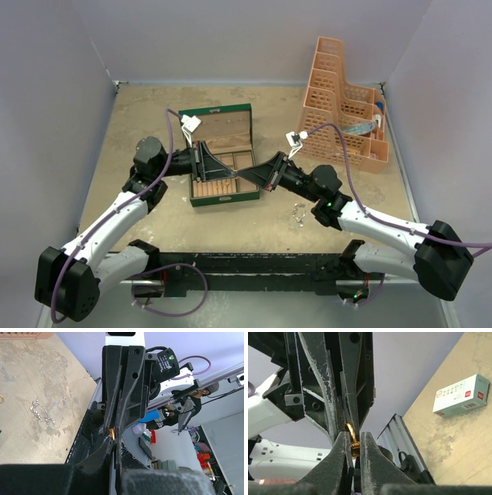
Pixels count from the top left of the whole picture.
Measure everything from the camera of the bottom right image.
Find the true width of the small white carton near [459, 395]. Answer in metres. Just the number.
0.062
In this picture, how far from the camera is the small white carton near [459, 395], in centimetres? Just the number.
50.2
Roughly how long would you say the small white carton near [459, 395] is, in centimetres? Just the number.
11.8
